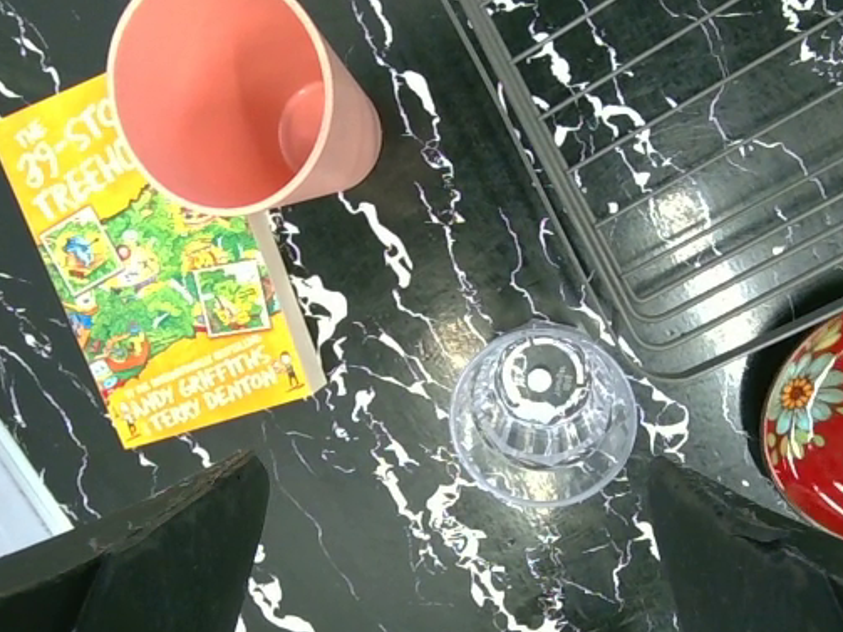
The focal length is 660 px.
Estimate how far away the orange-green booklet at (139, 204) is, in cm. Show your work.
Actual span ~ 19.6 cm
Edges: (87, 83), (232, 416)
Span in the image = sqrt((232 - 87)**2 + (416 - 83)**2) = 363 px
Depth = focal length * actual span / span in the image = 660 * 19.6 / 363 = 35.6 cm
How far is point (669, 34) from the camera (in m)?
0.33
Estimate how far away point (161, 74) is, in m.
0.26
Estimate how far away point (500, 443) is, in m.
0.39
